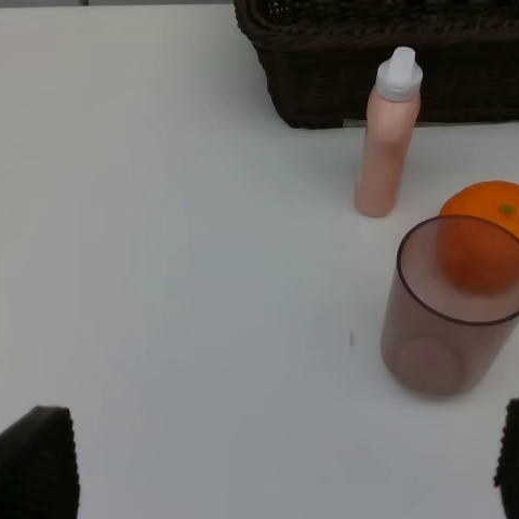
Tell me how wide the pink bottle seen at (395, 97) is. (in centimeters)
2.9 centimeters.

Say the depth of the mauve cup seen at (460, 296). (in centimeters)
38.3 centimeters.

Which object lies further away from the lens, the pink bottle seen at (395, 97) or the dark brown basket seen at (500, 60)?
The dark brown basket.

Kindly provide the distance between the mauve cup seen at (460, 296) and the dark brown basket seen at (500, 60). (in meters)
0.197 meters.

